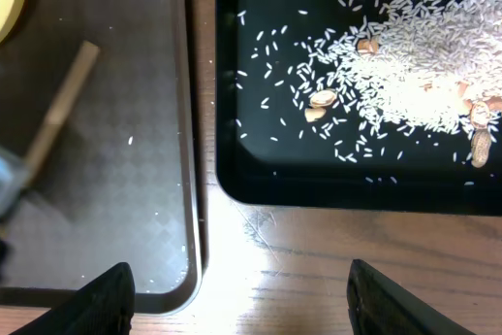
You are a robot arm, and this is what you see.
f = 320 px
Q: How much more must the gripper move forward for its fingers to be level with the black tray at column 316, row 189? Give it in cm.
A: ~15.2 cm
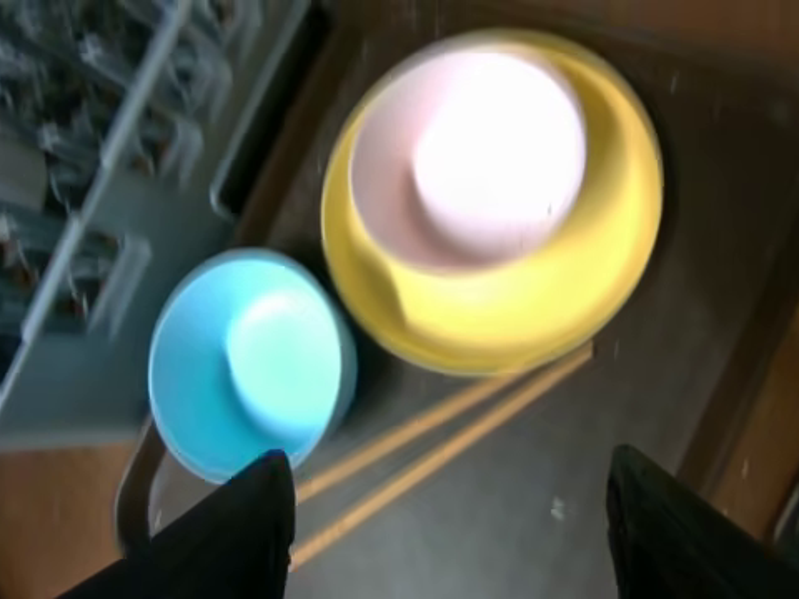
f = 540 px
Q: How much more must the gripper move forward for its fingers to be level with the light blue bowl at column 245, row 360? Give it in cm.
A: ~21.7 cm
